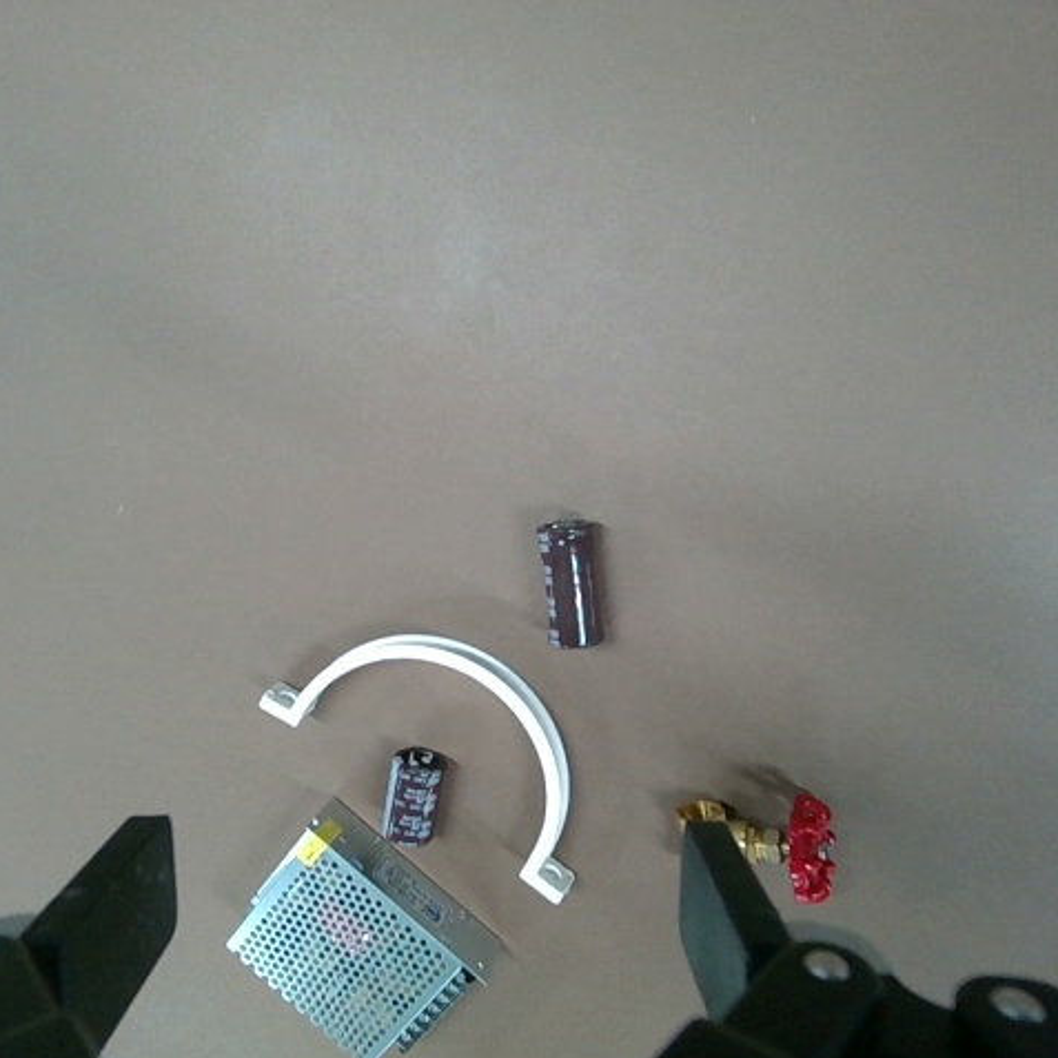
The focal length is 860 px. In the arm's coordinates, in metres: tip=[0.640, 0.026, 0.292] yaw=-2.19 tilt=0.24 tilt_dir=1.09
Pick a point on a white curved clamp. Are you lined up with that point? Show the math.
White curved clamp: pixel (546, 875)
Spot straight below the gripper: (592, 598)
Offset right in the picture ≈ -0.027 m
Offset up in the picture ≈ -0.154 m
Picture right, in the arm's axes = (cos(yaw), sin(yaw)) = (cos(-2.19), sin(-2.19)) = (-0.580, -0.814)
Picture up, in the arm's axes = (-sin(yaw), cos(yaw)) = (0.814, -0.580)
Move = offset right × picture right + offset up × picture up = -0.027 × (-0.580, -0.814) + (-0.154) × (0.814, -0.580) = (-0.110, 0.111) m
Goal = tip + move = (0.640, 0.026) + (-0.110, 0.111) = (0.530, 0.137) m
Length of the move = √((-0.110)² + 0.111²) = 0.156 m
Lined up (within 0.02 m)? 0.156 ≥ 0.02, so no
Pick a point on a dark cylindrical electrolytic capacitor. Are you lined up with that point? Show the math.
Dark cylindrical electrolytic capacitor: pixel (566, 542)
Spot straight below the gripper: (592, 598)
Offset right in the picture ≈ -0.012 m
Offset up in the picture ≈ 0.029 m
Picture right, in the arm's axes = (cos(yaw), sin(yaw)) = (cos(-2.19), sin(-2.19)) = (-0.580, -0.814)
Picture up, in the arm's axes = (-sin(yaw), cos(yaw)) = (0.814, -0.580)
Move = offset right × picture right + offset up × picture up = -0.012 × (-0.580, -0.814) + 0.029 × (0.814, -0.580) = (0.031, -0.007) m
Goal = tip + move = (0.640, 0.026) + (0.031, -0.007) = (0.671, 0.019) m
Length of the move = √(0.031² + (-0.007)²) = 0.032 m
Lined up (within 0.02 m)? 0.032 ≥ 0.02, so no
